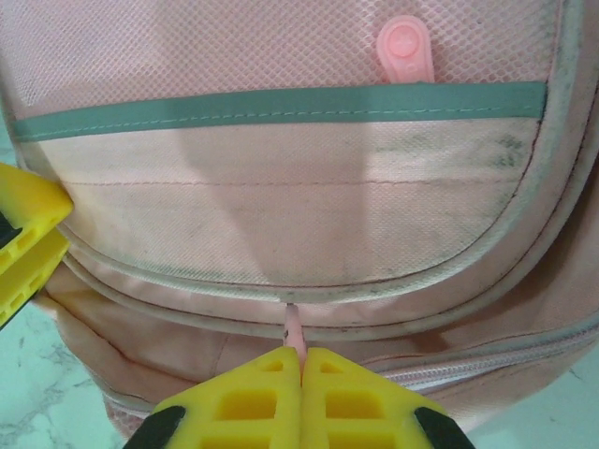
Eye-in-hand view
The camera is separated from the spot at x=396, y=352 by 14.0 centimeters.
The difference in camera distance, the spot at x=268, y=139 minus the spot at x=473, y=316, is -2.2 centimeters.
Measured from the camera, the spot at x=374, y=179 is 11.3 centimeters away.
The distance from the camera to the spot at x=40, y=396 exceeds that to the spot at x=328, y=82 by 15.5 centimeters.
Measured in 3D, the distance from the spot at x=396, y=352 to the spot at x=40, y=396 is 26.4 centimeters.
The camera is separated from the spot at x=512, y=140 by 10.4 centimeters.
